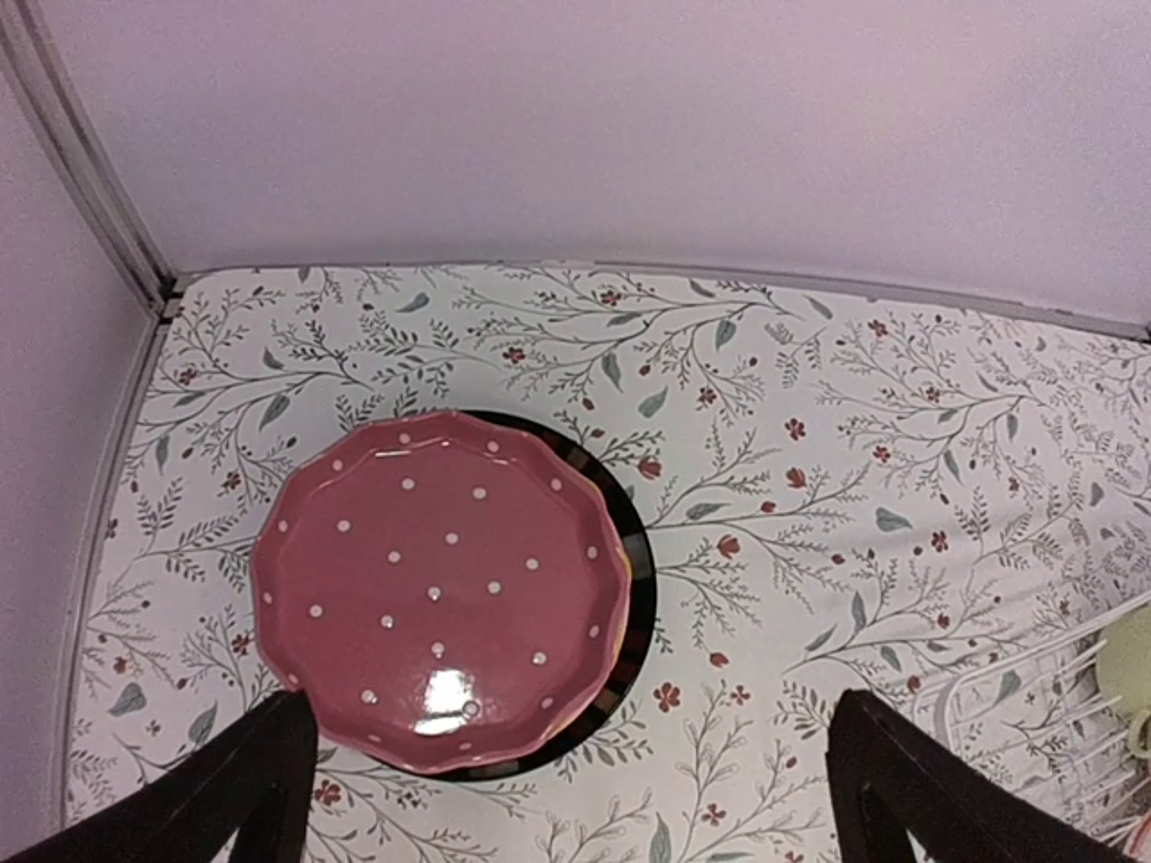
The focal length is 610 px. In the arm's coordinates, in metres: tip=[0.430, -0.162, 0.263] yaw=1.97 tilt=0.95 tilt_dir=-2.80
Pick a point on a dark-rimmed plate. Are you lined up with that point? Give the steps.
Dark-rimmed plate: at (641, 576)
Going straight down, the gripper lands at: (538, 733)
Offset right in the image ≈ 0.058 m
Offset up in the image ≈ 0.089 m
Image right, in the arm's axes = (cos(yaw), sin(yaw)) = (cos(1.97), sin(1.97)) = (-0.389, 0.921)
Image up, in the arm's axes = (-sin(yaw), cos(yaw)) = (-0.921, -0.389)
Move = offset right × image right + offset up × image up = 0.058 × (-0.389, 0.921) + 0.089 × (-0.921, -0.389) = (-0.105, 0.019) m
Target = tip + move = (0.430, -0.162) + (-0.105, 0.019) = (0.325, -0.143) m
Distance to move = √((-0.105)² + 0.019²) = 0.107 m
Lined up (within 0.02 m)? 0.107 ≥ 0.02, so no
